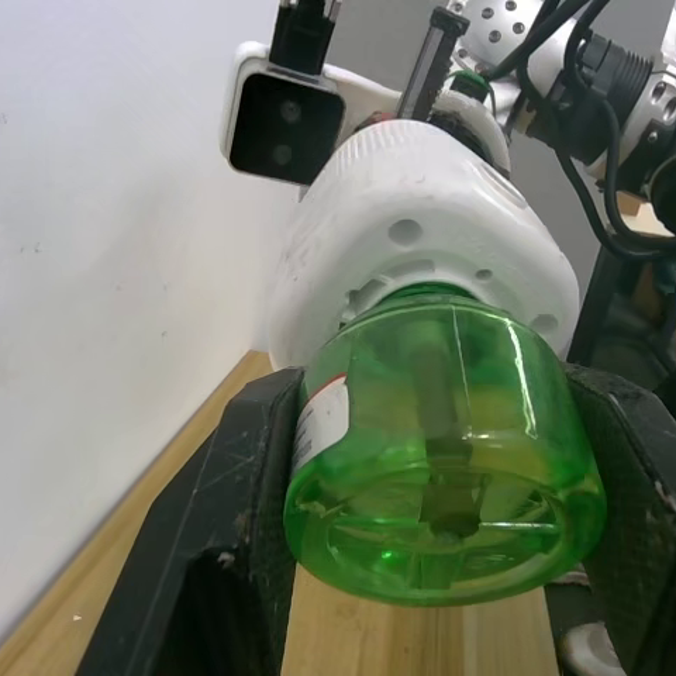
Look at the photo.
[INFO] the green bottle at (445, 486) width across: 0.039 m.
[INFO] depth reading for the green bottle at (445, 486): 0.067 m.
